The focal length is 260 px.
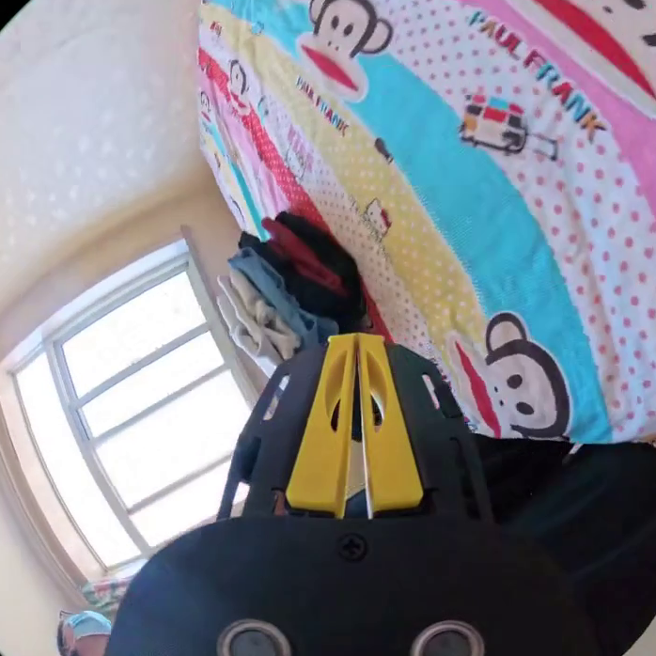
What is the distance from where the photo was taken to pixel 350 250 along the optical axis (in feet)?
0.892

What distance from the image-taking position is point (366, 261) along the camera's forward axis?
0.254 m

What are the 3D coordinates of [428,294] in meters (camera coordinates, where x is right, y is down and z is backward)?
(0.078, -0.027, -0.197)

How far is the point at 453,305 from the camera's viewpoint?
0.581ft

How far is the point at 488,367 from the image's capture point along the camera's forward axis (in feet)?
0.550

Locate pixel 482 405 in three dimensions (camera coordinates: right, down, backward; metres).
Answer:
(0.129, 0.064, -0.192)

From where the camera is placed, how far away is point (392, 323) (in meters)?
0.264

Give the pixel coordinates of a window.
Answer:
(126, 411)

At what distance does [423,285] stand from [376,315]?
0.306 feet

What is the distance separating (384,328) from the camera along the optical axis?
0.286 m

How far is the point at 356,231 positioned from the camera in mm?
250

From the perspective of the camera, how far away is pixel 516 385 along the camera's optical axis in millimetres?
150
